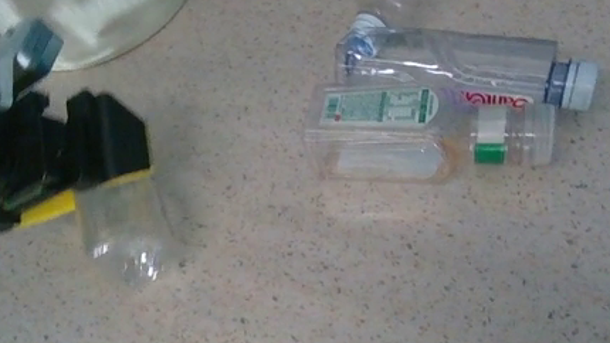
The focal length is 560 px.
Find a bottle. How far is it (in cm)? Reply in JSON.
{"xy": [402, 133], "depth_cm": 35.6}
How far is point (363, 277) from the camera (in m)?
0.372
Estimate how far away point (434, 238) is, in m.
0.375
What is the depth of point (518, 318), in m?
0.333
